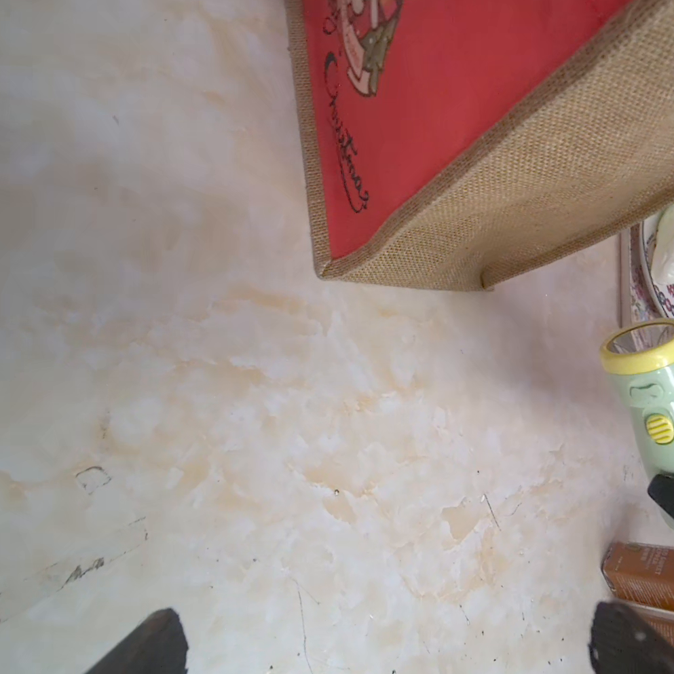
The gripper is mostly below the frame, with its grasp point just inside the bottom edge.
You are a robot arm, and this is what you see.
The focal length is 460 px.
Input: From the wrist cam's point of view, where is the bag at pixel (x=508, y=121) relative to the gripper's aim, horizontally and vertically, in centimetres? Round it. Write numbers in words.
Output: Right five centimetres, then up nine centimetres.
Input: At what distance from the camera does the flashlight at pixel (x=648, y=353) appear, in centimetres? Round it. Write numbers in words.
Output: Twenty-four centimetres.
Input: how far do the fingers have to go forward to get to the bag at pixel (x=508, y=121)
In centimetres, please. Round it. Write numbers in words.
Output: Sixteen centimetres.
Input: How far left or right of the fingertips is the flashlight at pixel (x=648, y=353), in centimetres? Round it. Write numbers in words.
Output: Right fourteen centimetres.
